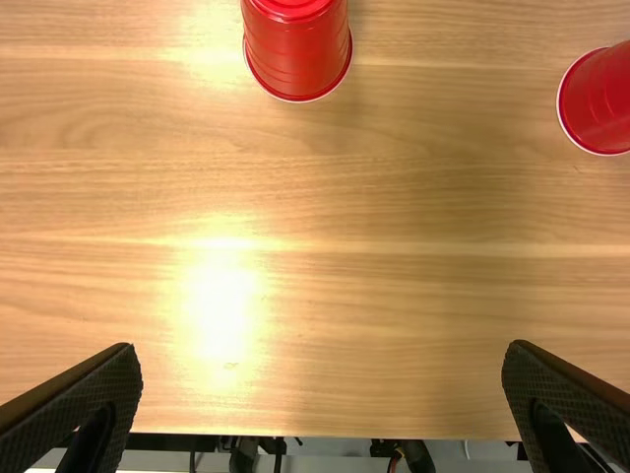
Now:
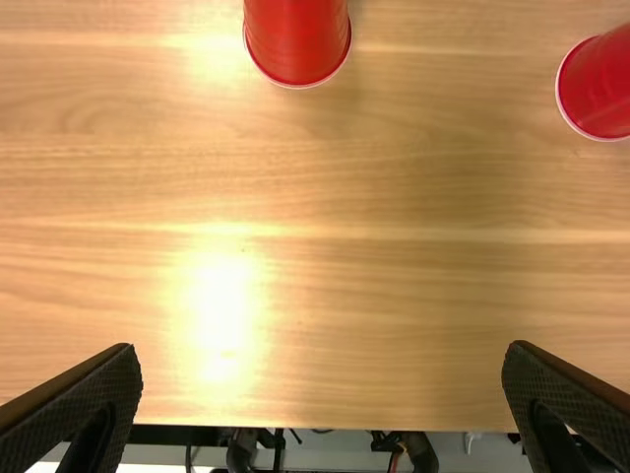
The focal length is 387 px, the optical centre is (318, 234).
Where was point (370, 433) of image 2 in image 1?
[370, 440]
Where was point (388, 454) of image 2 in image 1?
[386, 460]
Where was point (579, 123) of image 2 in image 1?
[579, 138]
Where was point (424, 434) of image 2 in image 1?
[423, 442]
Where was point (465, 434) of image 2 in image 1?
[463, 442]
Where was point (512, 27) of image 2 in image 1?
[514, 40]
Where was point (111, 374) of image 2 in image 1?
on the gripper
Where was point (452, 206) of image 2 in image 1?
[451, 221]
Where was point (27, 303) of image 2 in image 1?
[31, 316]
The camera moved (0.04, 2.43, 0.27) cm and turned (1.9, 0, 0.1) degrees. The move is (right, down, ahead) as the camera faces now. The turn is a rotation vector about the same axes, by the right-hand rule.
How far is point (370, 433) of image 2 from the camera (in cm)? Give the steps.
In image 1: (370, 440)
Lens distortion: small
Without the rotation = (370, 440) rotated by (-1.9, 0, -0.1) degrees = (371, 457)
Shift in y = 457 - 433 = 24 px
Pixels from centre = 457 - 234 = 223 px
Depth = (focal length * move down - pixels from centre * move ahead) / shift = (387 * 2.43 - 223 * 0.27) / 24 = (940.41 - 60.21) / 24 = 880.2 / 24 = 36.7 cm
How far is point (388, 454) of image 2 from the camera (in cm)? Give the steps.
In image 1: (386, 460)
Lens distortion: small
Without the rotation = (386, 460) rotated by (-1.9, 0, -0.1) degrees = (388, 477)
Shift in y = 477 - 454 = 23 px
Pixels from centre = 477 - 234 = 243 px
Depth = (focal length * move down - pixels from centre * move ahead) / shift = (387 * 2.43 - 243 * 0.27) / 23 = (940.41 - 65.61) / 23 = 874.8 / 23 = 38.0 cm
